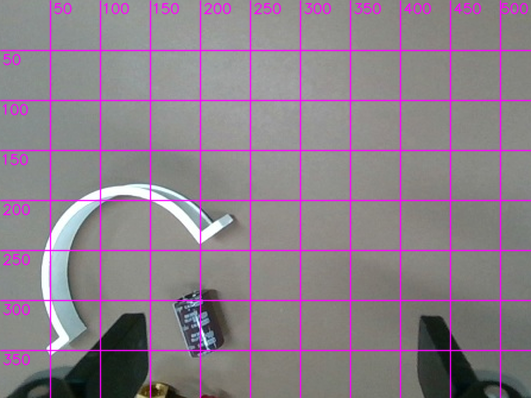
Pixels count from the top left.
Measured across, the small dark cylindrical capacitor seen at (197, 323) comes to 3.0cm.
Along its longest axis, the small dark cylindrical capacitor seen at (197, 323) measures 5.0cm.
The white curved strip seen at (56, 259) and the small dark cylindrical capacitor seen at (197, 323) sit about 14.2cm from each other.
